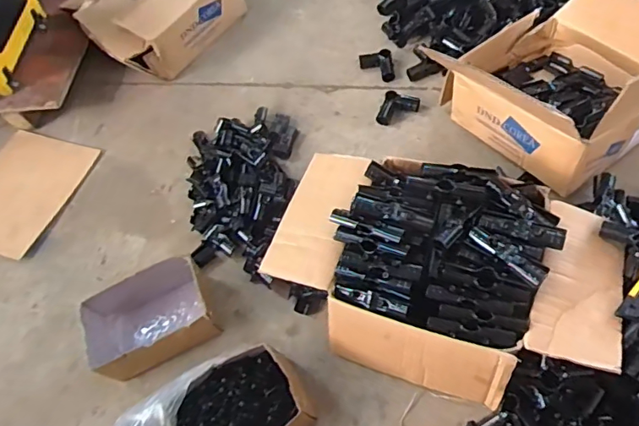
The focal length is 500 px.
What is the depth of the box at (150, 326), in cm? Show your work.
Edge pixels: (86, 349), (203, 291)
Actual span ≈ 23.7 cm
Span in pixels = √((203 - 86)² + (349 - 291)²) = 131 px
Distance from the camera = focal length × actual span / span in pixels = 500 × 23.7 / 131 = 90.5 cm
